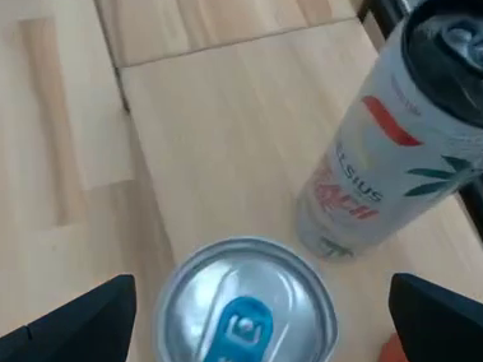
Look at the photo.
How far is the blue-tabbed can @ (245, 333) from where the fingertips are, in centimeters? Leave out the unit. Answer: 1.7
